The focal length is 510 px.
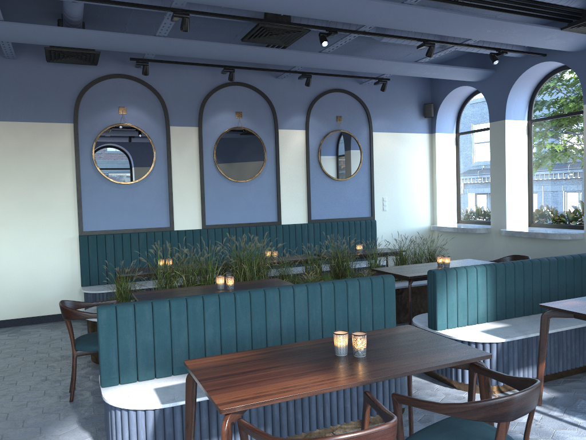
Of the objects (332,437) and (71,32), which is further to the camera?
(71,32)

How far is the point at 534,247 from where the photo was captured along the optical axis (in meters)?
7.45

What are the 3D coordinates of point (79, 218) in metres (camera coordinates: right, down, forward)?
(-2.93, -0.02, 6.95)

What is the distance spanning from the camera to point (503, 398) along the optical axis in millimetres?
1993

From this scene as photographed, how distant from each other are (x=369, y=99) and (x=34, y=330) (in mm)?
6255

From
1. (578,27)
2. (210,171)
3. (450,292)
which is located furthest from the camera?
(210,171)

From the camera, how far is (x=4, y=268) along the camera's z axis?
21.7 feet

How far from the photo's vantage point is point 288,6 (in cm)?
479

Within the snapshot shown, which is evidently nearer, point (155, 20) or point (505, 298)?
point (505, 298)

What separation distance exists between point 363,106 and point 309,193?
71.9 inches

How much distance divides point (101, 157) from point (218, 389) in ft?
18.3

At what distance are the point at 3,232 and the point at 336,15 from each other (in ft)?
16.4

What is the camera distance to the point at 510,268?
450cm

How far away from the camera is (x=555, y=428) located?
338 centimetres

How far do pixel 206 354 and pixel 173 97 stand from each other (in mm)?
5016

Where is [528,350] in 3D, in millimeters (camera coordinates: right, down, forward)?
(1882, 1040, 4055)

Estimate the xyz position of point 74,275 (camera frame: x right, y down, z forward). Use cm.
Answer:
(-300, 76, 697)

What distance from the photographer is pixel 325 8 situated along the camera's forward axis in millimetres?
4881

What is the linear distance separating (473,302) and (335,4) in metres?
3.03

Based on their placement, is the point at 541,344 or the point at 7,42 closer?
the point at 541,344

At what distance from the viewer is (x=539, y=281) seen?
465cm

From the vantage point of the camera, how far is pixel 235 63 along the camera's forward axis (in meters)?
7.82

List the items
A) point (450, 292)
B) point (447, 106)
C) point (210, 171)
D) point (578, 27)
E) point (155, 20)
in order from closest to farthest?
1. point (450, 292)
2. point (578, 27)
3. point (155, 20)
4. point (210, 171)
5. point (447, 106)
